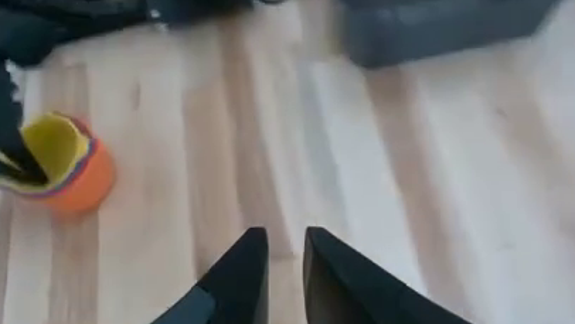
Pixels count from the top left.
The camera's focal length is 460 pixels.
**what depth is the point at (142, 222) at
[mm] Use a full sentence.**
The estimated depth of the point at (142, 222) from the camera is 397 millimeters.

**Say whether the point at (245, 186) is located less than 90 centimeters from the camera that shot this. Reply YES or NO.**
YES.

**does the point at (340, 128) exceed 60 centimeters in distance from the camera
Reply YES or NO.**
NO.

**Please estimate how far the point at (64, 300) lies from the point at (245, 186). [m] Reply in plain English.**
Straight-line distance, the point at (64, 300) to the point at (245, 186): 0.184 meters.

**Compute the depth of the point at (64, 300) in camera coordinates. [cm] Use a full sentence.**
Measured from the camera, the point at (64, 300) is 37.5 centimeters away.

